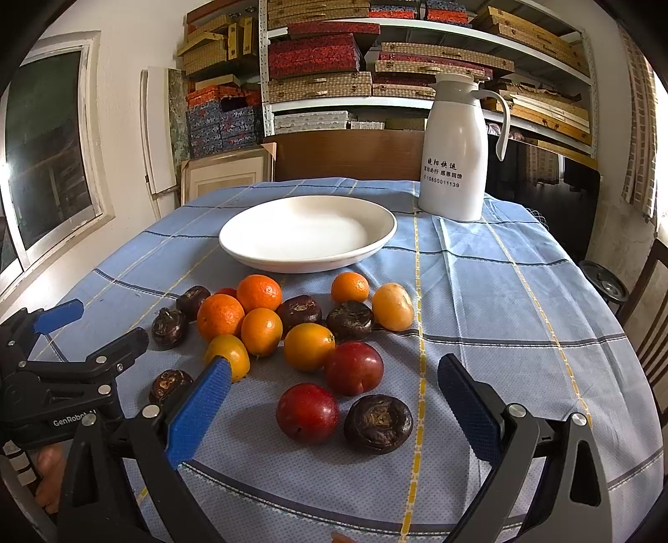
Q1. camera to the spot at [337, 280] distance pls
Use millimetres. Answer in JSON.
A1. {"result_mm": 248}

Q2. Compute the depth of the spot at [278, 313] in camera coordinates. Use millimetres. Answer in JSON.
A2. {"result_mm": 228}

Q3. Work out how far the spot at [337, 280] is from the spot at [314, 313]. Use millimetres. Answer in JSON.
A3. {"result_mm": 41}

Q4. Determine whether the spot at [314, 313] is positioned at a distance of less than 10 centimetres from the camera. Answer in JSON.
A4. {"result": false}

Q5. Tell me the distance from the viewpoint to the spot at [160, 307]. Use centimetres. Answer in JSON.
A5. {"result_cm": 26.6}

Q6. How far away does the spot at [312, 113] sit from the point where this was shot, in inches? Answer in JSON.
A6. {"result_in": 44.1}

